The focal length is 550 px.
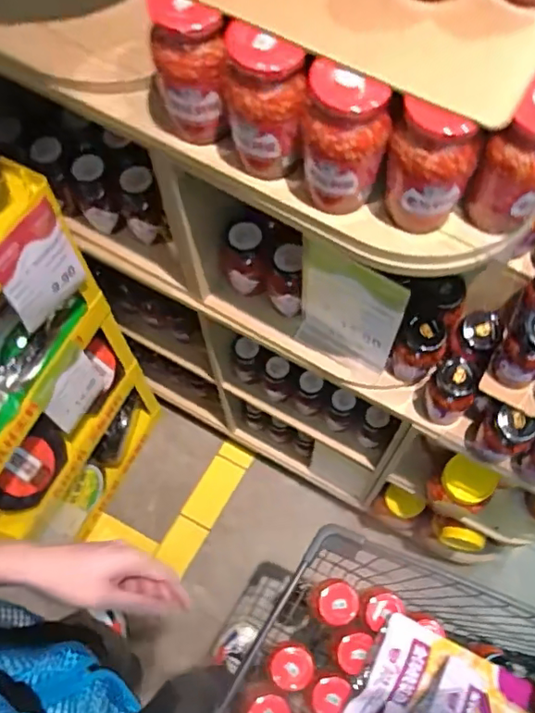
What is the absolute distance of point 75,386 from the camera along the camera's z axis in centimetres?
115.3

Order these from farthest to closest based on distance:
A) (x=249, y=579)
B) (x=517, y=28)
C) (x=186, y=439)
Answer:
(x=186, y=439), (x=249, y=579), (x=517, y=28)

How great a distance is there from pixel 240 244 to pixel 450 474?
20.55 inches

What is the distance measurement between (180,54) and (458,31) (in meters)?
0.249

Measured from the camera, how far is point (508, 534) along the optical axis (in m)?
1.028

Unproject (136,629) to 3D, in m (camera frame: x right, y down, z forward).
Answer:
(-0.353, 0.750, 1.337)

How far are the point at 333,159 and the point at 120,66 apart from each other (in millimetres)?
300

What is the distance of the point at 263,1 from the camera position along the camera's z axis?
22.54 inches

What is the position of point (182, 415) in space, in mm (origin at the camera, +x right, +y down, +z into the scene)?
(-246, 214, 1622)

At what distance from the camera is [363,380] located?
880 millimetres

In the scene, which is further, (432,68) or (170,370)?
(170,370)

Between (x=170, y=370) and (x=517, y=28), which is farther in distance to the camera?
(x=170, y=370)

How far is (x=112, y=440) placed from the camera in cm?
140.0

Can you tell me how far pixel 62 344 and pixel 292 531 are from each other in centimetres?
77.2

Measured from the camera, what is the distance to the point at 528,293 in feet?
2.358

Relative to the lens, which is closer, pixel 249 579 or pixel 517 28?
pixel 517 28

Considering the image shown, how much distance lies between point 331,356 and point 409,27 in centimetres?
44.3

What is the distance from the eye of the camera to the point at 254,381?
1197 millimetres

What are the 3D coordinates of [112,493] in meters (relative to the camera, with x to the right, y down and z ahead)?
(-0.446, 0.428, 1.544)

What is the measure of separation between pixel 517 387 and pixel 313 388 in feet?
1.442

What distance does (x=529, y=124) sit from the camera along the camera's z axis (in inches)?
20.00

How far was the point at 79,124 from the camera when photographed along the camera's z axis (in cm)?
98.7

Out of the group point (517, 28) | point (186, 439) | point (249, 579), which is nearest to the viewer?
point (517, 28)
